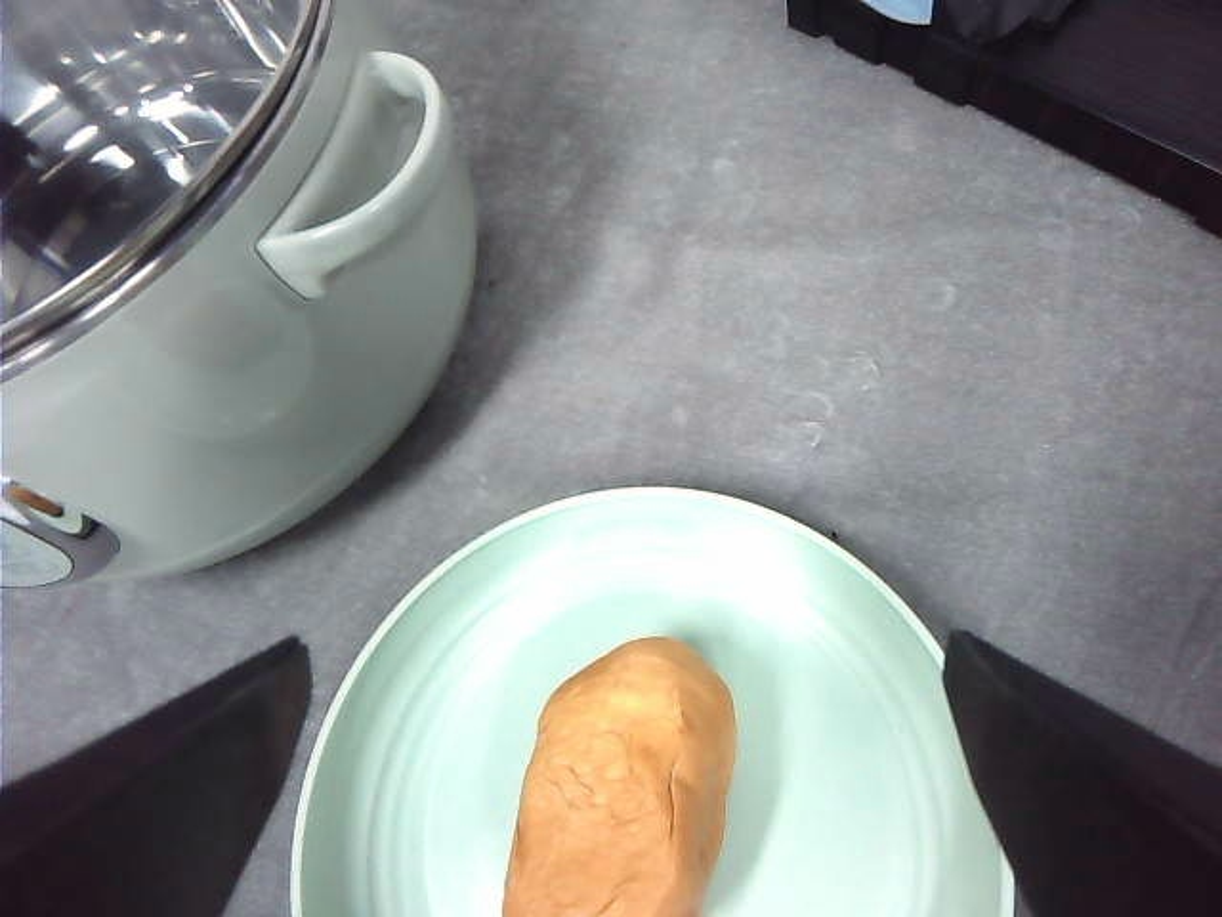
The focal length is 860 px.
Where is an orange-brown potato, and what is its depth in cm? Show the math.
Position in the image: (621, 805)
Edges: (527, 768), (725, 796)
Apparent size = √((725 − 527)² + (796 − 768)²) = 200 px
Real size ≈ 5.4 cm
Depth = focal length × real size / apparent size = 860 × 5.4 / 200 = 23.2 cm
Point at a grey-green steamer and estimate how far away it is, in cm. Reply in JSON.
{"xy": [231, 365], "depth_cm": 24.3}
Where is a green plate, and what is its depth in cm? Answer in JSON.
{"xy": [841, 633], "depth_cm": 26.8}
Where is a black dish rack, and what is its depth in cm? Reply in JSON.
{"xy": [1070, 79], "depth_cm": 33.9}
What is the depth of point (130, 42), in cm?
34.4
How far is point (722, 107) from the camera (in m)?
0.383
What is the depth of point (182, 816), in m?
0.086
